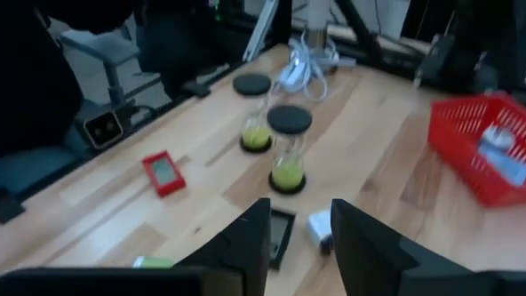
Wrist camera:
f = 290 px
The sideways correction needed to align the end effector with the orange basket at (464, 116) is 25.5 cm right.
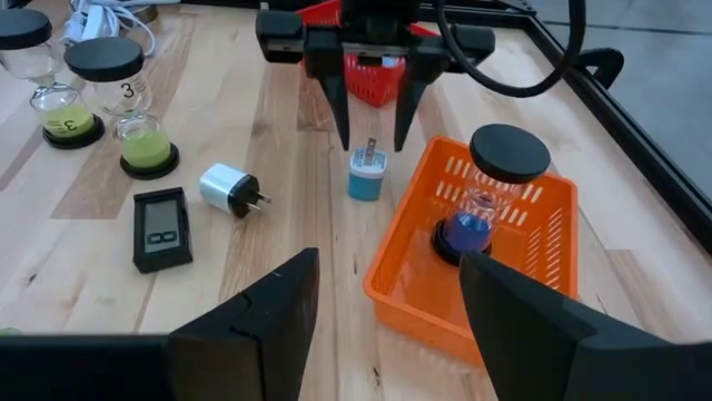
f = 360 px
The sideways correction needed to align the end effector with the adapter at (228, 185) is 10.5 cm left.
